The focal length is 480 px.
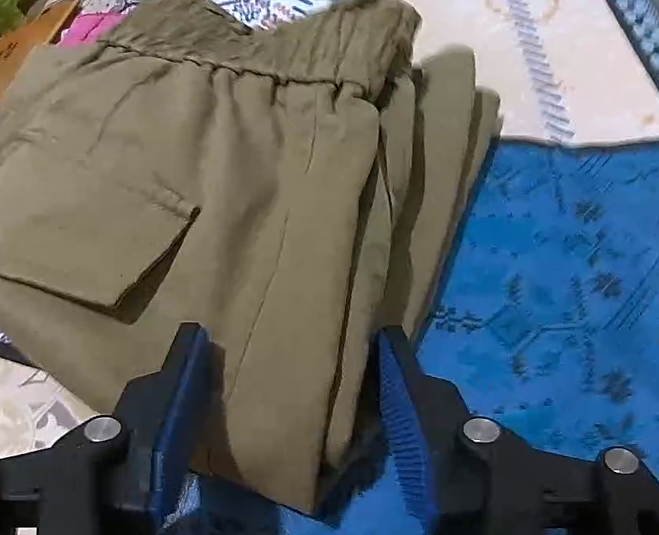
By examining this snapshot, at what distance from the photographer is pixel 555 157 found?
7.61 inches

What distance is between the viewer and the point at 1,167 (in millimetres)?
154

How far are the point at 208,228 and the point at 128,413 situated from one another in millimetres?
70

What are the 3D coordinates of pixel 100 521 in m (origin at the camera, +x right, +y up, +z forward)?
(-0.031, -0.037, 0.056)

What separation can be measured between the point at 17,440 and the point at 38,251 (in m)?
0.062

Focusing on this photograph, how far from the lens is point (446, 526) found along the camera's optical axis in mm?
66

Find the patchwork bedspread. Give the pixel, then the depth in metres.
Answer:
(636, 298), 0.149 metres

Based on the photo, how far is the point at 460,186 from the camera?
16.5cm

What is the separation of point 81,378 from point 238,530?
6.1cm

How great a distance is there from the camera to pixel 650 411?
0.126m

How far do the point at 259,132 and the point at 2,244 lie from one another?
98 millimetres

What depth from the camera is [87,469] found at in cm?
6.4

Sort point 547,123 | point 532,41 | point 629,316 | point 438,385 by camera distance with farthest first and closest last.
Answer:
point 532,41, point 547,123, point 629,316, point 438,385

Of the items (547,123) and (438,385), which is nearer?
(438,385)

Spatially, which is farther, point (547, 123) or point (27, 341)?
point (547, 123)

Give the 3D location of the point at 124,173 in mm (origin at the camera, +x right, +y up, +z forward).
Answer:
(-70, 31, 151)

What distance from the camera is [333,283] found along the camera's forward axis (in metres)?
0.128

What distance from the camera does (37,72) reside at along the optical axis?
188 millimetres
